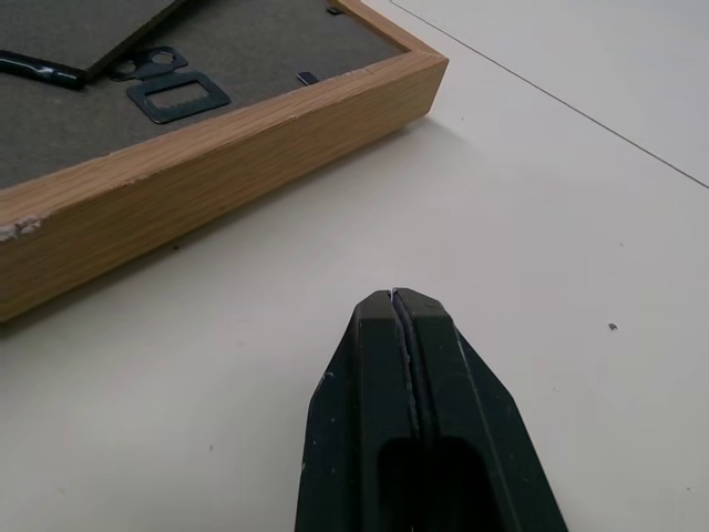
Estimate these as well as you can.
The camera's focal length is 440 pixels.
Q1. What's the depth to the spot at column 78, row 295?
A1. 10.2 cm

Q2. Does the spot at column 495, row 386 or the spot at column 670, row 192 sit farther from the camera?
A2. The spot at column 670, row 192

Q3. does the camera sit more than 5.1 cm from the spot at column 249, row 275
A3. Yes

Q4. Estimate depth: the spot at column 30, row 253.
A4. 8.6 cm

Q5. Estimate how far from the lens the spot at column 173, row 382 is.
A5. 9.4 cm

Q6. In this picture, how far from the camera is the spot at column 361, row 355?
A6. 6.8 cm

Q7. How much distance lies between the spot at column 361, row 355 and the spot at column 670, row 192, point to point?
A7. 17.4 cm

